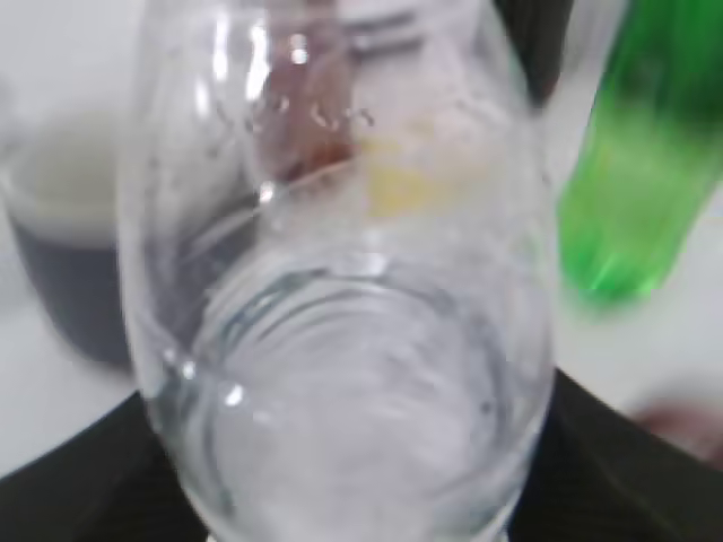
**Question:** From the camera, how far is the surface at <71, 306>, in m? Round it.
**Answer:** 0.22 m or so.

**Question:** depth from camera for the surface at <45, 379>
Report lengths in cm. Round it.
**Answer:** Close to 25 cm.

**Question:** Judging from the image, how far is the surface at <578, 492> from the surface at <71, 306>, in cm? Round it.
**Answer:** It's about 21 cm.

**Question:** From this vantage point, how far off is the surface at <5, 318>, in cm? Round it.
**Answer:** The depth is 27 cm.

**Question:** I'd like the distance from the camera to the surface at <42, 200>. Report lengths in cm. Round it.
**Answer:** Around 21 cm.

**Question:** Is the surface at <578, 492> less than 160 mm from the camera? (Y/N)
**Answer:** Y

